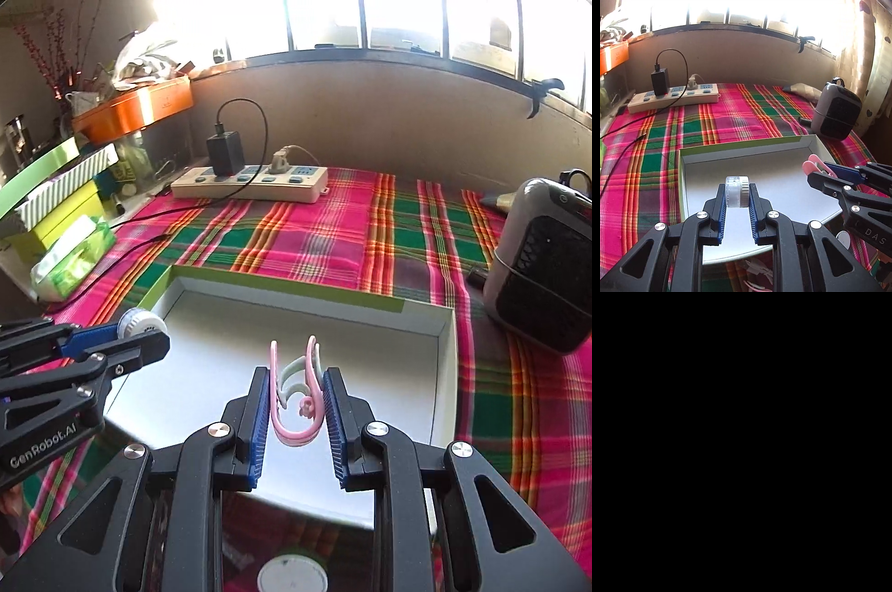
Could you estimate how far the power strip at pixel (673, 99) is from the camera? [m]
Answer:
0.292 m
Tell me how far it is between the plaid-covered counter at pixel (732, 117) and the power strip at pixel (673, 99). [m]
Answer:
0.154 m
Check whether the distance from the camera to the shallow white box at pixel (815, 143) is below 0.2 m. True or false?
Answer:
False
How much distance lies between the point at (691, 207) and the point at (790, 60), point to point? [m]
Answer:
0.598 m
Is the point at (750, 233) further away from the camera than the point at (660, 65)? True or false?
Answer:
False
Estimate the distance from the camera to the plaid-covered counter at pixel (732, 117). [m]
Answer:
0.299 m
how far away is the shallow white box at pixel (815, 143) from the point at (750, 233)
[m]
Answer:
0.197 m
